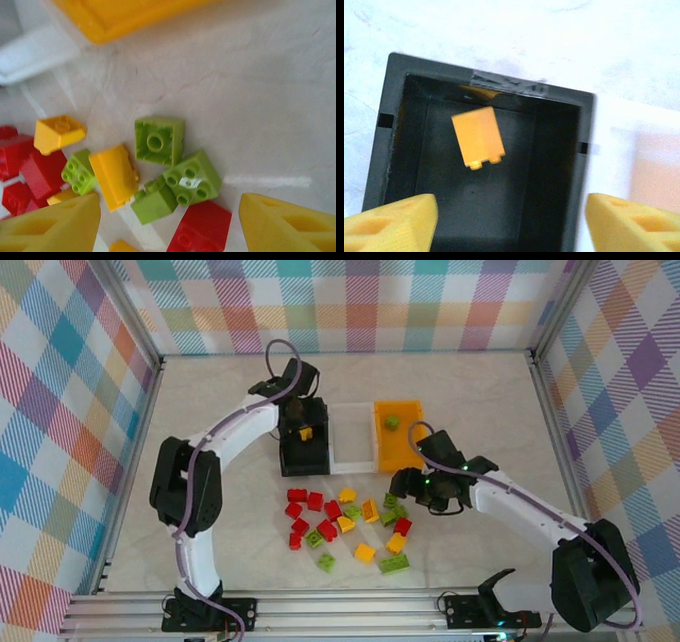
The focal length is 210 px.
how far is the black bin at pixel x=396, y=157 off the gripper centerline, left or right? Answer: left 62 mm
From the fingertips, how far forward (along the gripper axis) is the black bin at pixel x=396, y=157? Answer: 25 mm
